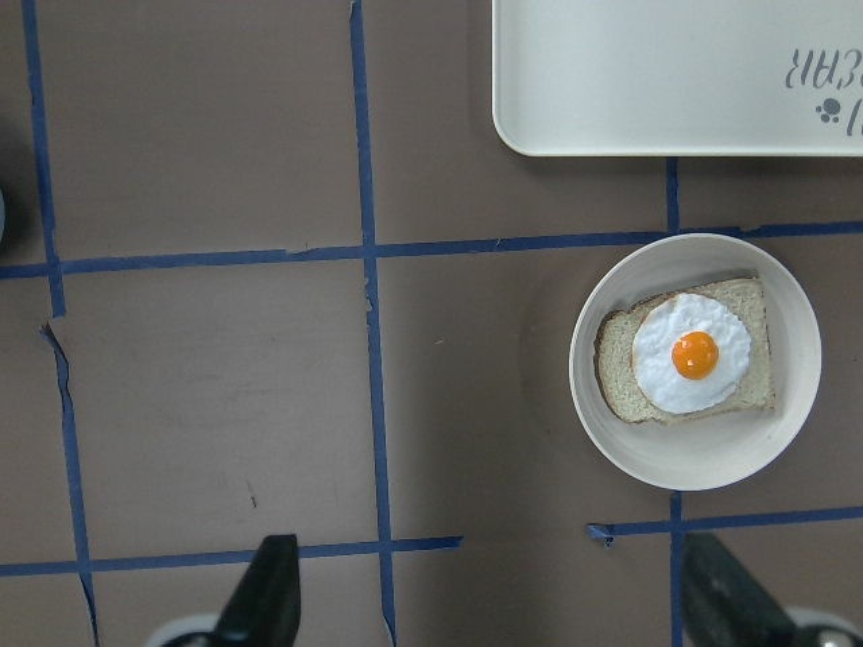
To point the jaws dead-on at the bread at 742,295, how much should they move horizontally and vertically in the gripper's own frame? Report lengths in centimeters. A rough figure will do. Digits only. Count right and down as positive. [22, -4]
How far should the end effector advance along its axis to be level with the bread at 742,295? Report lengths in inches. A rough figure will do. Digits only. 13
